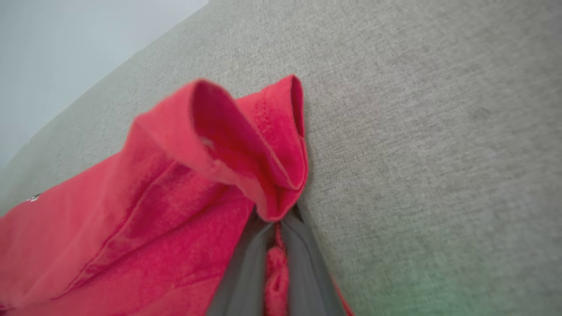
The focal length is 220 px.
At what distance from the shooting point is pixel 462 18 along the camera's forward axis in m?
0.093

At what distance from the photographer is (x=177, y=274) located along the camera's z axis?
0.092 m

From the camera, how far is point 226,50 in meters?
0.163

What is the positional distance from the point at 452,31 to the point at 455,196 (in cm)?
7.6

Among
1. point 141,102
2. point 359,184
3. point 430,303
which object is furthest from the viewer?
point 141,102

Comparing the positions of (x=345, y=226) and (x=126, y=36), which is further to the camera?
(x=126, y=36)

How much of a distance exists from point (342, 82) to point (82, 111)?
1.004 ft

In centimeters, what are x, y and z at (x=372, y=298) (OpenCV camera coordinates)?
(2.9, 4.4, 6.6)

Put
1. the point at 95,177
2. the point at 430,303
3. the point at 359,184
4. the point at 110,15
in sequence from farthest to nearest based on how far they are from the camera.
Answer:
the point at 110,15 > the point at 95,177 > the point at 359,184 > the point at 430,303

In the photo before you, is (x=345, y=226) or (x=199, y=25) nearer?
(x=345, y=226)

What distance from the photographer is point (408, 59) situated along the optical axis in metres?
0.095

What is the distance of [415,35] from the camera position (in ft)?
0.325

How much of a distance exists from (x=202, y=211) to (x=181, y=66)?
0.145m

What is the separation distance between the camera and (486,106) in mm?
75

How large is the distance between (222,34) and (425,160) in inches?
7.06

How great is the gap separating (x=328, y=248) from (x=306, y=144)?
44 mm

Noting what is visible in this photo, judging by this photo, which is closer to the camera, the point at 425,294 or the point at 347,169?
the point at 425,294

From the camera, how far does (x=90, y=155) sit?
0.181 m

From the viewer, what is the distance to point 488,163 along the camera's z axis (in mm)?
68

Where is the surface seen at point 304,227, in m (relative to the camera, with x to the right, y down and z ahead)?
(0.008, 0.024, 0.073)

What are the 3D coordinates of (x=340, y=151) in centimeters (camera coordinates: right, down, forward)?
(2.5, -0.3, 8.9)

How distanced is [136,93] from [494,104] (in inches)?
9.84

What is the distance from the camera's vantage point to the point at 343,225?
3.04 inches
